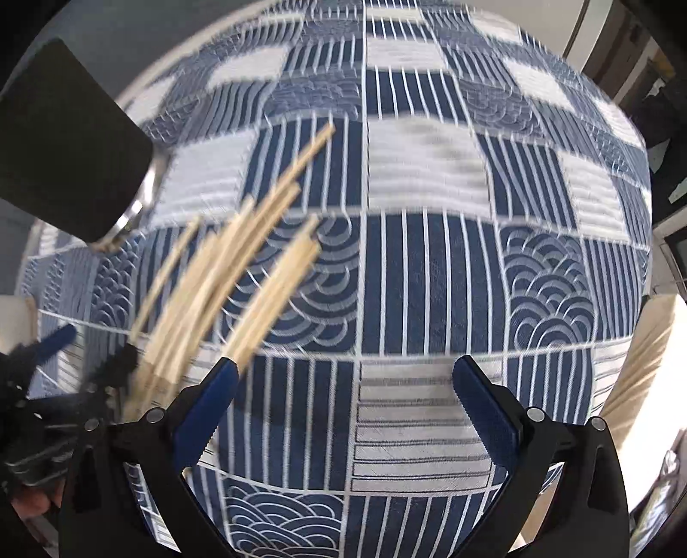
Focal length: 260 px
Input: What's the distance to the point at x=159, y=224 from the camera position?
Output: The point at x=159, y=224 appears at a camera distance of 0.149 meters.
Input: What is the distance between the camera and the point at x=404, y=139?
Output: In camera coordinates, the point at x=404, y=139 has a depth of 0.142 meters.
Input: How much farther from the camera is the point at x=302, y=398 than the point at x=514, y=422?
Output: The front-to-back separation from the point at x=514, y=422 back to the point at x=302, y=398 is 0.058 meters.
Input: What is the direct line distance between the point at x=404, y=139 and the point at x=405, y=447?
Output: Going straight from the point at x=404, y=139 to the point at x=405, y=447 covers 0.173 meters.
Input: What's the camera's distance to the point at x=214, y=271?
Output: The picture puts the point at x=214, y=271 at a depth of 0.135 meters.
